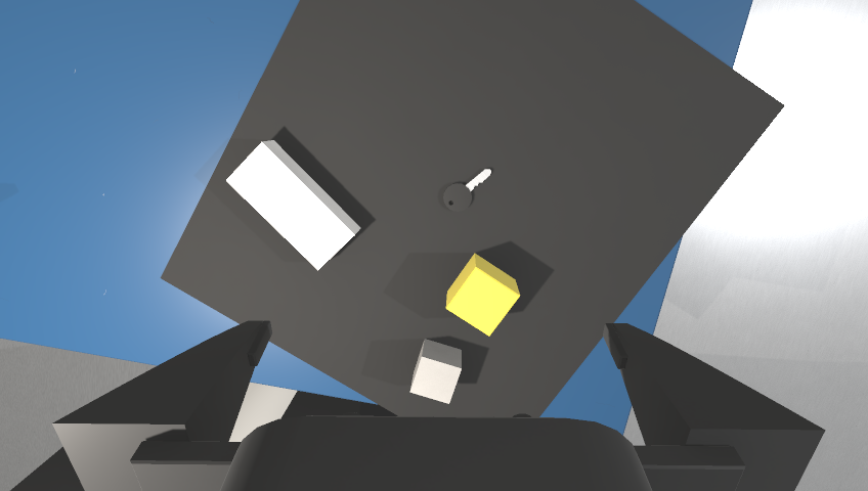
Query: how to center the jaws on the cube at (436, 371)? left or right, up or down, how much
a. left by 0.1 centimeters, down by 19.3 centimeters b. left by 0.1 centimeters, up by 19.3 centimeters
Result: a. left by 0.1 centimeters, down by 19.3 centimeters
Query: distance from fingertips to the key?
a. 26.5 centimeters b. 13.3 centimeters
Result: a. 26.5 centimeters
Query: Lateral shift needed to align the end effector with the block at (293, 203)?
a. left by 11.4 centimeters b. right by 11.4 centimeters
Result: a. left by 11.4 centimeters
Query: Do we move right or left to line up with the block at (482, 295)?
a. left b. right
Result: b. right
